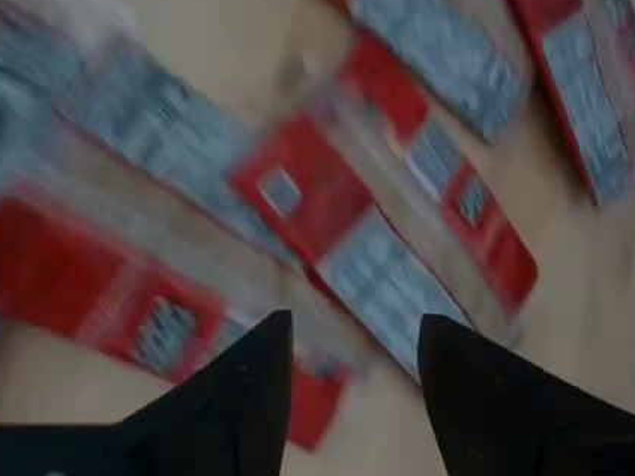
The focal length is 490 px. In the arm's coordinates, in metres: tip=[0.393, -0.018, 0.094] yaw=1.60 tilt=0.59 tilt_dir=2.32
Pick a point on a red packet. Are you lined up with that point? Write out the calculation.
Red packet: at (574, 9)
Going straight down, the gripper lands at: (244, 307)
Error right in the image ≈ 0.182 m
Error up in the image ≈ 0.154 m
Image right, in the arm's axes = (cos(yaw), sin(yaw)) = (cos(1.60), sin(1.60)) = (-0.029, 1.000)
Image up, in the arm's axes = (-sin(yaw), cos(yaw)) = (-1.000, -0.029)
Move = error right * image right + error up * image up = 0.182 * (-0.029, 1.000) + 0.154 * (-1.000, -0.029) = (-0.159, 0.178) m
New position = tip + move = (0.393, -0.018) + (-0.159, 0.178) = (0.234, 0.160) m
Distance to move = sqrt((-0.159)^2 + 0.178^2) = 0.239 m
Lined up (within 0.02 m)? 0.239 >= 0.02, so no
